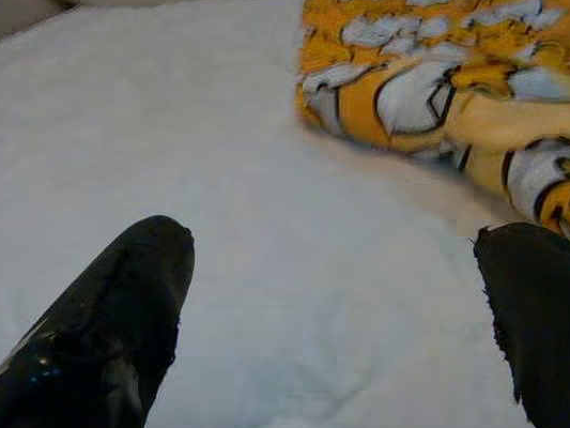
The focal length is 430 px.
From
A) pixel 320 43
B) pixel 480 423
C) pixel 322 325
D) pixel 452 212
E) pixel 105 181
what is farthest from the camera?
pixel 320 43

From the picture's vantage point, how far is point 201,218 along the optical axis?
424 millimetres

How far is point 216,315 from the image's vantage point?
0.34m

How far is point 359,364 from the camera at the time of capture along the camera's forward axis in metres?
0.30

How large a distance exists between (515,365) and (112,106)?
2.210 feet

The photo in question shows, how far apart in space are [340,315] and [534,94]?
26.0 centimetres

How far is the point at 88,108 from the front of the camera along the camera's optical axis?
0.66 meters

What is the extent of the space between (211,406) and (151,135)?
37.6 cm

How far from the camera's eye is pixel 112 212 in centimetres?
44.7

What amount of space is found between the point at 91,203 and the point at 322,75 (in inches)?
14.22

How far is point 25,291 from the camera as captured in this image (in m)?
0.38

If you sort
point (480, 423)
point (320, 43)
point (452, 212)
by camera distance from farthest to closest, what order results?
point (320, 43) → point (452, 212) → point (480, 423)

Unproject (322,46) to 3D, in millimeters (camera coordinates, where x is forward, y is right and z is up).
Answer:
(744, 65, 291)

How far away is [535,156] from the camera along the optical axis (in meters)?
0.32

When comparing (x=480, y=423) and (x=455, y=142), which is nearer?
(x=480, y=423)

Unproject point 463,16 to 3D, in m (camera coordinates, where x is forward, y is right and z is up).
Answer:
(0.792, 0.337, 0.372)

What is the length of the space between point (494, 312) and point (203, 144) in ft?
1.55

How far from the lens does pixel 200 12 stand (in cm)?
103.5

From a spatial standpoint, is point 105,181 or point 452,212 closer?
point 452,212

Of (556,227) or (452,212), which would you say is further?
(452,212)

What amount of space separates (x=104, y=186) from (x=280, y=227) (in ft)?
0.71

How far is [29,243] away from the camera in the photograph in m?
0.42

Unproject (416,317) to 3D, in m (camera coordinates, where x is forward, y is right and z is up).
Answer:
(0.315, 0.096, -0.075)
